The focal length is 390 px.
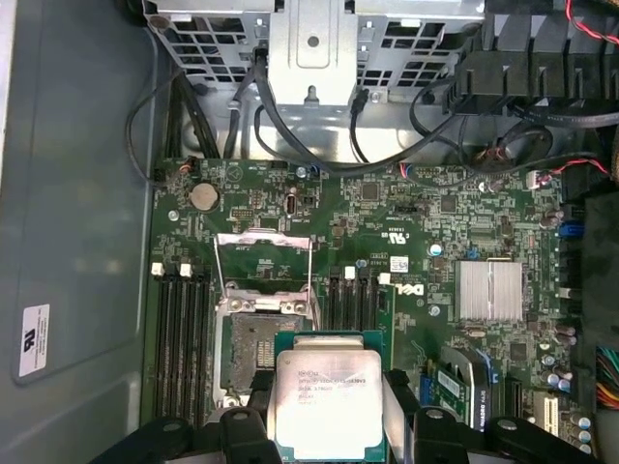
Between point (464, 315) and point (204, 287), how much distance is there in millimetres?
186

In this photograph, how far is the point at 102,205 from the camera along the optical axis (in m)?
0.23

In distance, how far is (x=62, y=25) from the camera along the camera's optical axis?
0.18 m

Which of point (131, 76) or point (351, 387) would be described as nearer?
point (351, 387)

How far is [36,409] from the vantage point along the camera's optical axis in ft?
0.58

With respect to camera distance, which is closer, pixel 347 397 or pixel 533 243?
pixel 347 397

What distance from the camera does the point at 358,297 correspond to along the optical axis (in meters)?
0.27

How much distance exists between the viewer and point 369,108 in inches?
11.96

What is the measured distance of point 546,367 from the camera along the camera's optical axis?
27.5cm

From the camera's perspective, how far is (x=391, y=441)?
0.447ft

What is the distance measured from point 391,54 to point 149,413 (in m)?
0.30

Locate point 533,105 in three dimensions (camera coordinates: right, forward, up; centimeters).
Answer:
(13.2, 22.2, 7.6)

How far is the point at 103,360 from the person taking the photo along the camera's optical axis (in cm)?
23.1

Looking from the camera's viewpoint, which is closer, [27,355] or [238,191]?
[27,355]

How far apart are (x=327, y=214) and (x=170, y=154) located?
0.440ft

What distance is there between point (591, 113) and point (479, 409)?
0.598 feet

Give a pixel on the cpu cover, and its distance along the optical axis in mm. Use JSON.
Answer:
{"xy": [263, 258], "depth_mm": 284}

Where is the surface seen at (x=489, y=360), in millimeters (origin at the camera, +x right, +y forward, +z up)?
(128, 268, -87)
